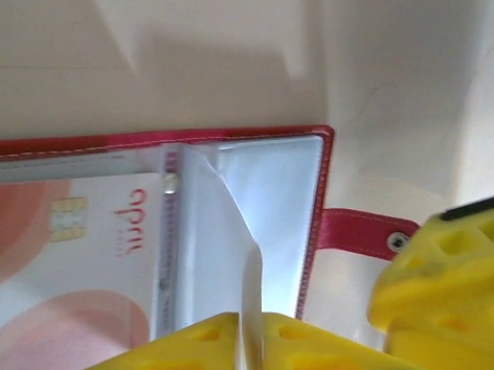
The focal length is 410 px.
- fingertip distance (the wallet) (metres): 0.052
